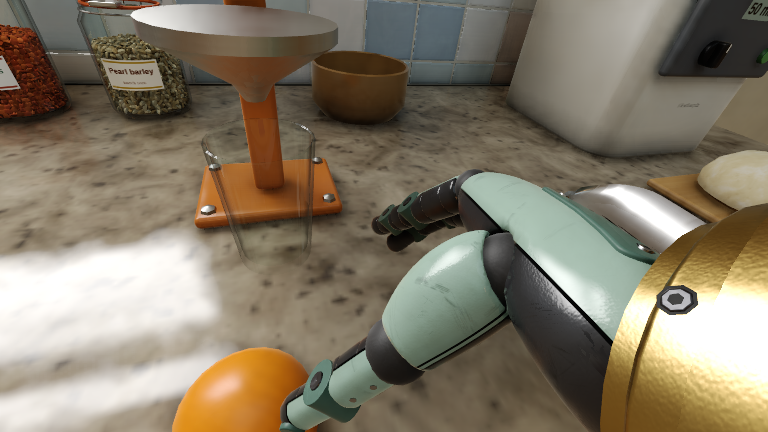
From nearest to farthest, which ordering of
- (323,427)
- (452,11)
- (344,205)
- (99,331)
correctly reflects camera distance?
1. (323,427)
2. (99,331)
3. (344,205)
4. (452,11)

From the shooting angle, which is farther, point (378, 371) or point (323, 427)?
point (323, 427)

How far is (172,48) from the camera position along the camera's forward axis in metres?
0.141

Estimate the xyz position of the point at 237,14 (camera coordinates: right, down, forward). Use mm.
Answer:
(-81, -112, 182)

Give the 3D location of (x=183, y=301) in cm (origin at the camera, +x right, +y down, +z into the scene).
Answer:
(-13.9, 5.9, 22.7)

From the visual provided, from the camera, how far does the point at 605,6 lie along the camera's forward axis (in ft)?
1.438

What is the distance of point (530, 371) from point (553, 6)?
1.816 feet

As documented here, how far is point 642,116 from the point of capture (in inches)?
17.65

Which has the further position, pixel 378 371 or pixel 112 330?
pixel 112 330

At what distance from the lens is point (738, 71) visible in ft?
1.427

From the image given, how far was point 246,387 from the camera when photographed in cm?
15.4

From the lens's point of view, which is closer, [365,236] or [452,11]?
[365,236]

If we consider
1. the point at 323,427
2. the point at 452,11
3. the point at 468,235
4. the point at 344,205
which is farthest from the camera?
the point at 452,11

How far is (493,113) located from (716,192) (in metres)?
0.330

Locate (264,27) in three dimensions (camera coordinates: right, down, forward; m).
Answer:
(-0.058, -0.091, 0.158)

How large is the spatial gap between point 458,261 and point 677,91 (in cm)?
55.2

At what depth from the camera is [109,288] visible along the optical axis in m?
0.230

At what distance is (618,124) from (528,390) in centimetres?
42.0

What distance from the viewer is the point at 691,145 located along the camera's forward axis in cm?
52.4

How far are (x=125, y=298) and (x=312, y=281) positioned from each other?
12.5cm

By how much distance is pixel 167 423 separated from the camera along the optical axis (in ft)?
0.555

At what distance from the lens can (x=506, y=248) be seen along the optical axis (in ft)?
0.247

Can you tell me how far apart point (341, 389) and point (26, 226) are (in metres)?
0.334
